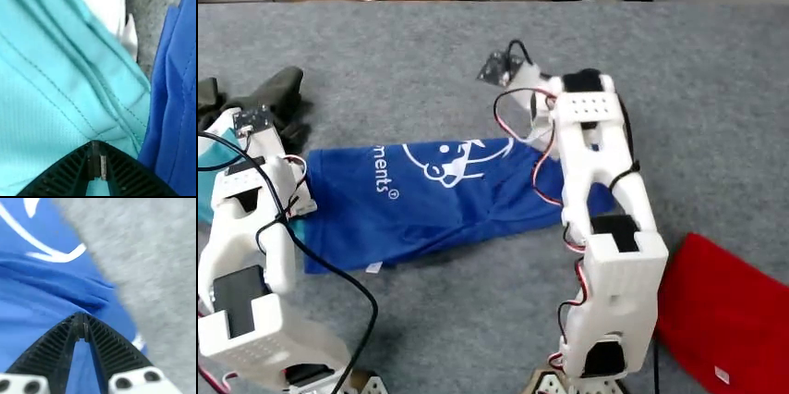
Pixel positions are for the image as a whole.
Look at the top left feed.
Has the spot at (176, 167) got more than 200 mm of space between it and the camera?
No.
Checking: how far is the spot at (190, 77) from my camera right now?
I'd estimate 110 mm.
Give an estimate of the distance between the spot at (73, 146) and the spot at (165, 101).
My estimate is 49 mm.
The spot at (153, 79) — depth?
Roughly 111 mm from the viewpoint.
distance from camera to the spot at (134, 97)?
Depth: 113 mm.
